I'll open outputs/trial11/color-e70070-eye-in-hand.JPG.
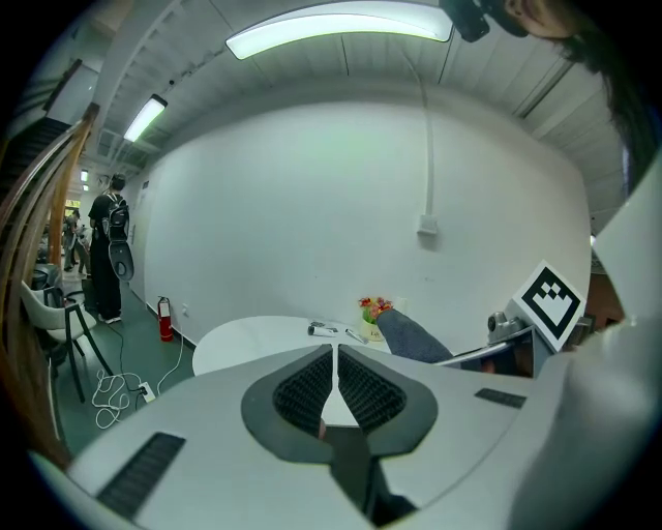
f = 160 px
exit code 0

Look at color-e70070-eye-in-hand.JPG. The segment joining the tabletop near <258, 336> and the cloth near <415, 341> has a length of 57.4 cm.
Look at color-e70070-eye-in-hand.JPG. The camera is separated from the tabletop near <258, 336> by 54.4 cm.
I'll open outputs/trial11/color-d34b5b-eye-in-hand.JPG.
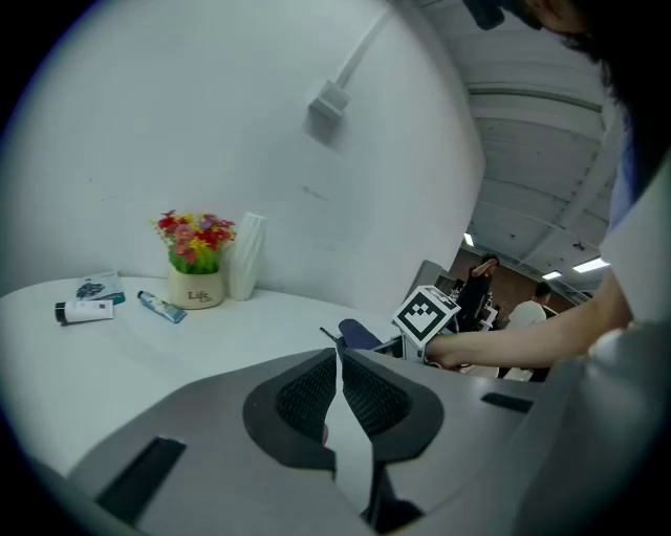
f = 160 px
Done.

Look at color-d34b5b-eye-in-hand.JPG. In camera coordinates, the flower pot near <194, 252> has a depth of 20.9 cm.
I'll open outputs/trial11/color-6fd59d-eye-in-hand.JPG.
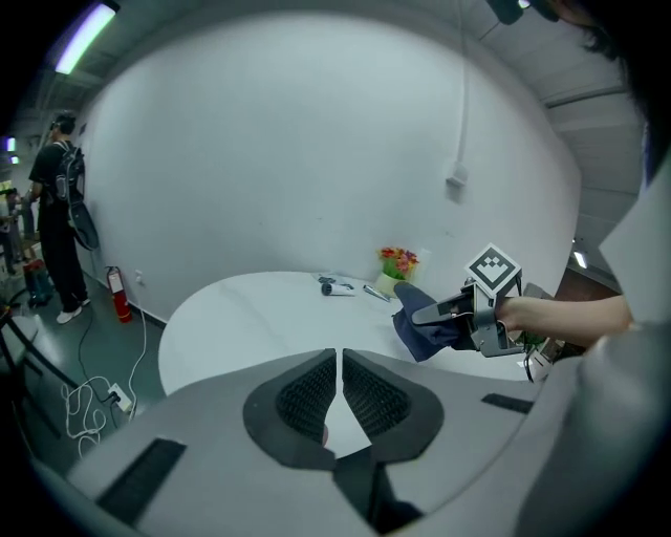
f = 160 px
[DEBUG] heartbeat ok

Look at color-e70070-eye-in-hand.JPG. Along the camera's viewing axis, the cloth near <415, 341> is 16.2 cm out.
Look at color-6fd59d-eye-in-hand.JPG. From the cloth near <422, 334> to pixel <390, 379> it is 22.9 cm.
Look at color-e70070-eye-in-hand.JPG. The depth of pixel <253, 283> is 93.3 cm.
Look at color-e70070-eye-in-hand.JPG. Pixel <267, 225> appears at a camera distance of 90.5 cm.
